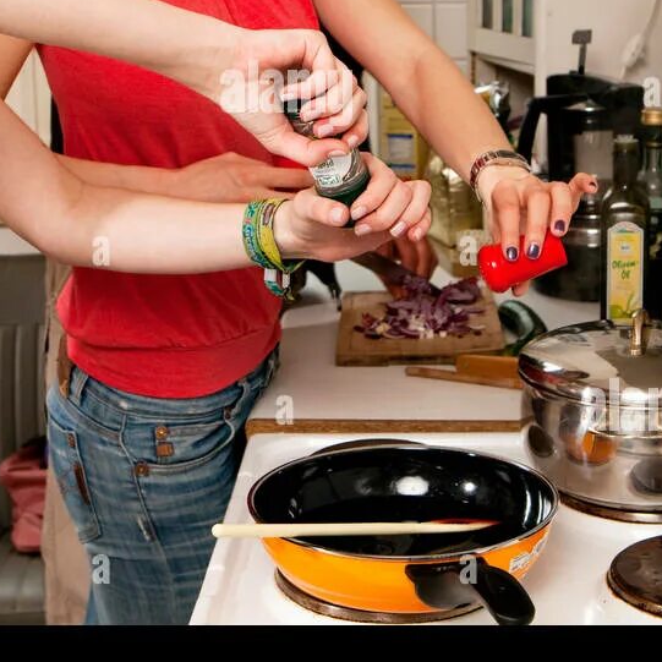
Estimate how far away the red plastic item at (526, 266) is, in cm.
123.8
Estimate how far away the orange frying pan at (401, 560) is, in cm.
109.5
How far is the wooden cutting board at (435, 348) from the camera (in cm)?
163.4
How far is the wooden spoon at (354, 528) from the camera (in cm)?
102.3
